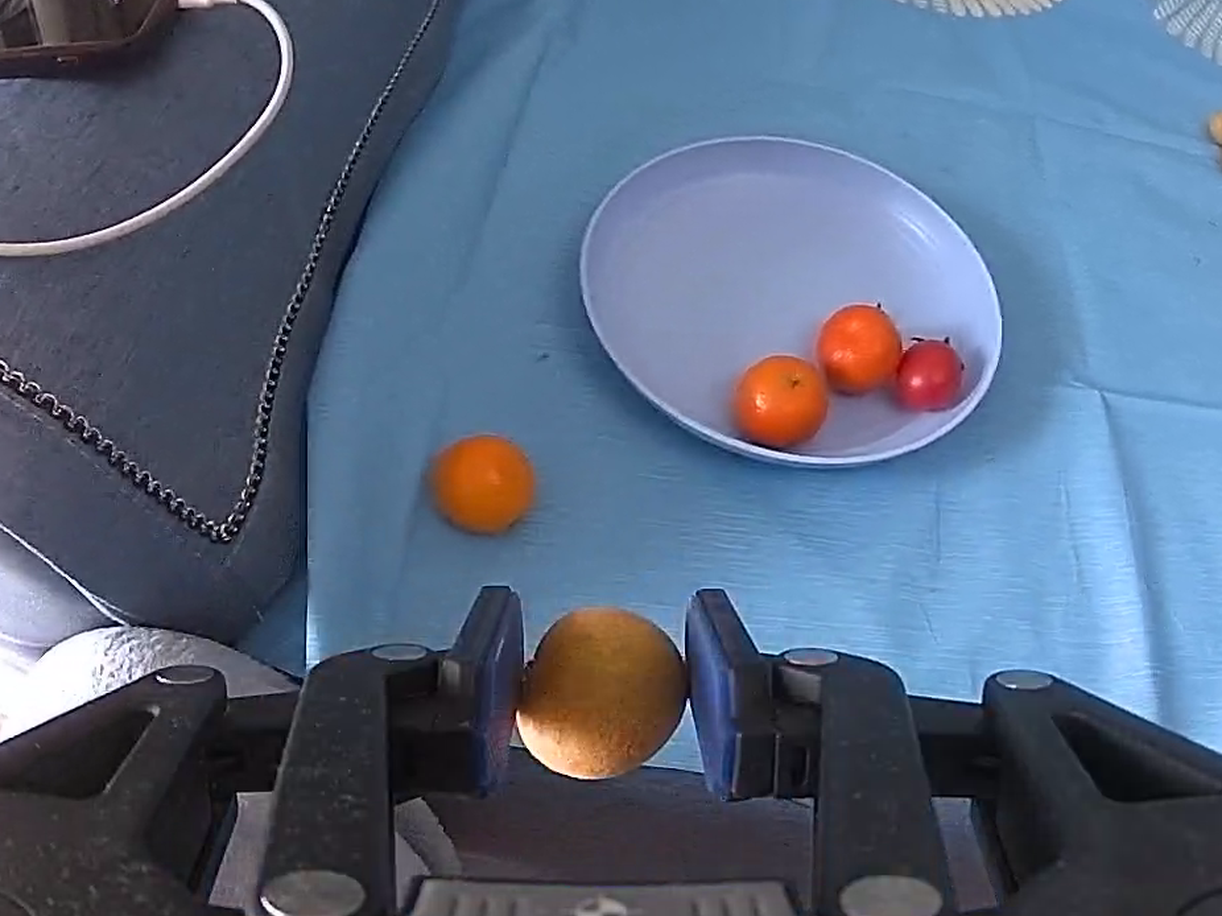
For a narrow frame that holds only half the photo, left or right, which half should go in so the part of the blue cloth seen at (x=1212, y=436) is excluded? Left
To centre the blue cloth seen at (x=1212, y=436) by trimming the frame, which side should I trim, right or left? Left
